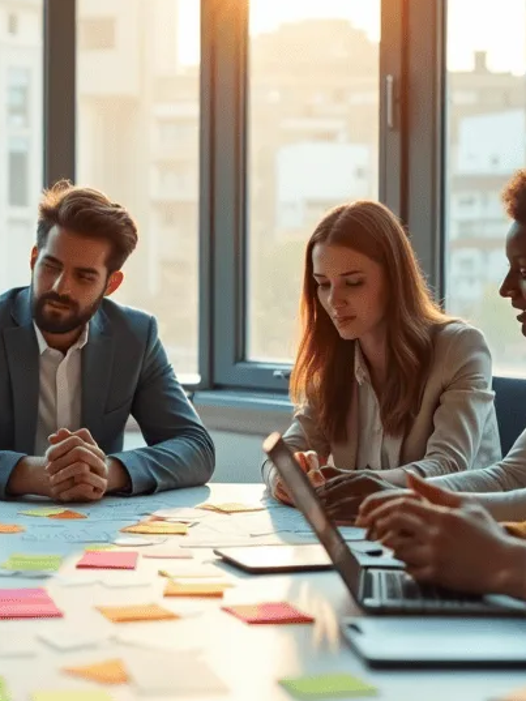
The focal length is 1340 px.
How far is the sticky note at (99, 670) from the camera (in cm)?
141.2
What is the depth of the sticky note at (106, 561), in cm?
205.5
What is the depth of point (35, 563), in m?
2.047
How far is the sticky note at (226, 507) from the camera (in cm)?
269.9
